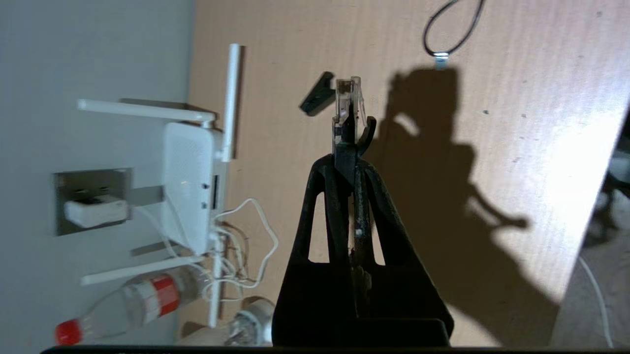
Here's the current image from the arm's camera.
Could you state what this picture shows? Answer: It shows a black gripper over a wooden surface, with networking equipment, cables and a plastic bottle beside a wall.
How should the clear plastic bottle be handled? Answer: It should be gripped gently around its body so that the thin plastic is not crushed.
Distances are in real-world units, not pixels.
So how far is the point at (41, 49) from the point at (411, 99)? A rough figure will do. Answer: 45 centimetres
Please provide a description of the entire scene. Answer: The photo looks onto a wooden surface beside a pale wall, with a black gripper in the foreground casting a dark shadow. A white router with several antennas and tangled white cables is near the wall, close to a socket with a white adapter plugged in. A clear plastic bottle with a red cap, a small black object and a dark loop of cord are also visible.
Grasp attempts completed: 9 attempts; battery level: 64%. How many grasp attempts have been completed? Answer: 9 attempts have been completed.
